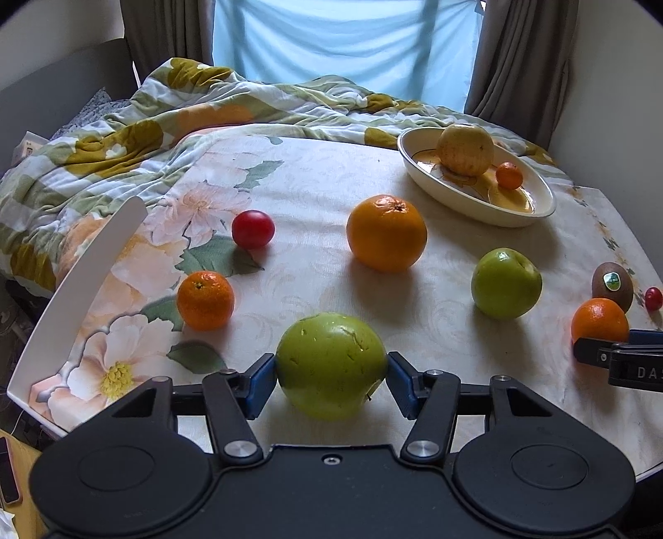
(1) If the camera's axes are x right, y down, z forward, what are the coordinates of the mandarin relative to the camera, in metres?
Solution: (-0.070, 0.005, 0.162)
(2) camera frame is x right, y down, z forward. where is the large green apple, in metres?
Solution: (0.000, 0.029, 0.118)
